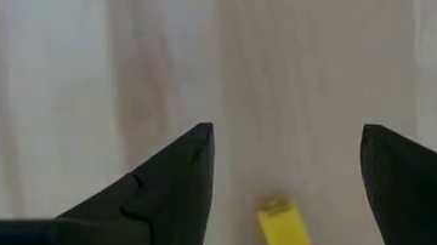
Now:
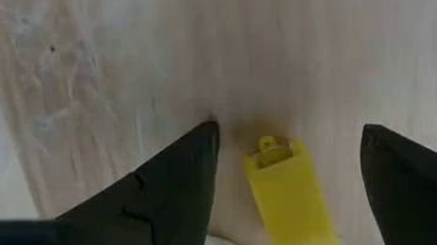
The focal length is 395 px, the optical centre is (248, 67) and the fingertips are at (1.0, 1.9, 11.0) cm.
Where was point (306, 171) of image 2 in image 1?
[299, 220]
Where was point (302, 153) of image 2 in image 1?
[296, 208]
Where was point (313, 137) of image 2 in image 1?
[303, 199]
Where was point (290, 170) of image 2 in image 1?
[288, 218]
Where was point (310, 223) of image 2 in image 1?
out of view
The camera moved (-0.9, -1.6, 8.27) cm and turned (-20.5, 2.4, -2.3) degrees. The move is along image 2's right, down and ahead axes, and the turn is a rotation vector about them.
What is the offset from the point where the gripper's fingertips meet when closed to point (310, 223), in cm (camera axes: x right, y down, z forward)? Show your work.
In image 1: out of view, so can't triangulate
Depth by eye ≈ 10.2 cm
Right of the camera = (x − centre x) × depth / focal length = (310 − 248) × 10.2 / 395 = 1.6 cm
Down from the camera = (y − centre y) × depth / focal length = (223 − 67) × 10.2 / 395 = 4.0 cm
Offset = (right, down, depth) − fingertips = (1.6, 4.0, 10.2) − (1.0, 1.9, 11.0) = (0.6, 2.1, -0.8) cm
Between the fingers? maybe
